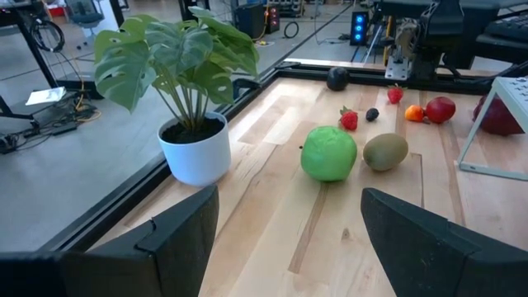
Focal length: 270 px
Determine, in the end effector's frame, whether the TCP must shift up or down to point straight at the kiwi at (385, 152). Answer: The gripper should go down.
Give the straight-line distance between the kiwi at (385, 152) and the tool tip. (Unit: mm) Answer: 311mm in a straight line.
